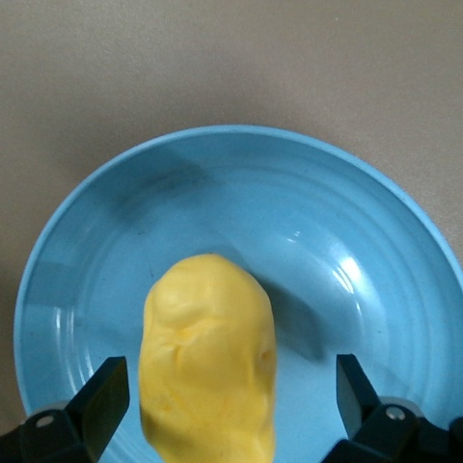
Which of the yellow potato and the plate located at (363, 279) is closer to the fingertips of the robot arm?
The yellow potato
